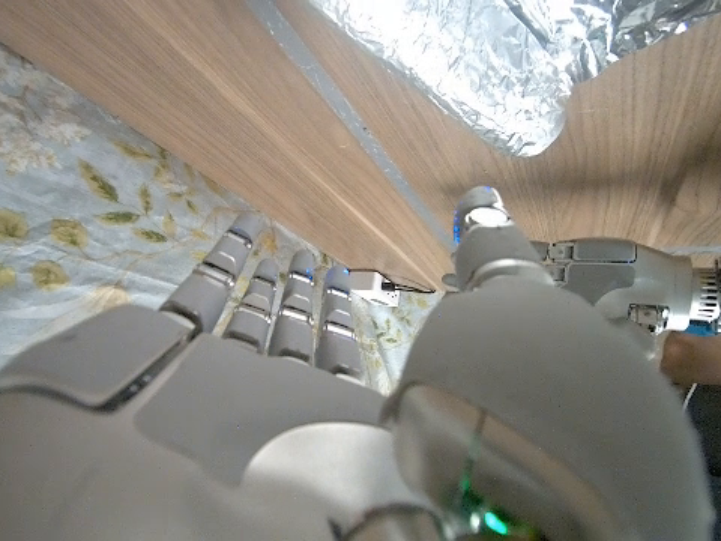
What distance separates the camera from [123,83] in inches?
12.72

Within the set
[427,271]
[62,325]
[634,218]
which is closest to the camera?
[62,325]

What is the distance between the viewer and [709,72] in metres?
0.263

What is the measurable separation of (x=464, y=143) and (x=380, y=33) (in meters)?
0.180

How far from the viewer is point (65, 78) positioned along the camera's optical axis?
12.81 inches

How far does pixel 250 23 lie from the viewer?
25.4 cm

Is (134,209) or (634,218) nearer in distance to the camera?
(134,209)

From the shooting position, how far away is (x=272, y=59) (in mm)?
283

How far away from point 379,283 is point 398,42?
24.69 inches

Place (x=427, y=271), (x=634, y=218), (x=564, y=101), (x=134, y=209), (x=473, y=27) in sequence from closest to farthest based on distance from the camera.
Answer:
1. (x=473, y=27)
2. (x=564, y=101)
3. (x=134, y=209)
4. (x=634, y=218)
5. (x=427, y=271)

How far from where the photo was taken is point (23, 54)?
11.88 inches

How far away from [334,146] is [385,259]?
1.163 feet

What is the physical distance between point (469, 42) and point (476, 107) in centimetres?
3.6

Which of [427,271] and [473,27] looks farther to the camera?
[427,271]

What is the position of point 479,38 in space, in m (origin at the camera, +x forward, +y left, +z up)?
(0.219, -0.070, 0.130)

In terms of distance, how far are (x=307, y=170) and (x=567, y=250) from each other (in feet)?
0.985

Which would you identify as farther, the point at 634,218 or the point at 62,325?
the point at 634,218

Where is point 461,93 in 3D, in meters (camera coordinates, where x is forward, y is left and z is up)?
(0.230, -0.063, 0.105)

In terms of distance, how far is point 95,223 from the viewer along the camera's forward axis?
1.090ft

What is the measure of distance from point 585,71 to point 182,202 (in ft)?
1.422

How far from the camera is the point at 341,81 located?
0.974 ft

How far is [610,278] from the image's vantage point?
340 mm

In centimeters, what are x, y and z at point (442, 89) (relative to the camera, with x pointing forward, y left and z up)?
(22.6, -5.0, 10.7)
